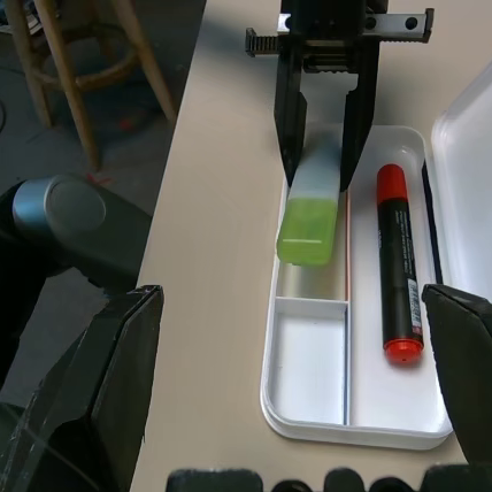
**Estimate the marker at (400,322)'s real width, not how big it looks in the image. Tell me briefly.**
About 0.016 m across.

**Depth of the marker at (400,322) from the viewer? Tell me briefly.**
Around 0.212 m.

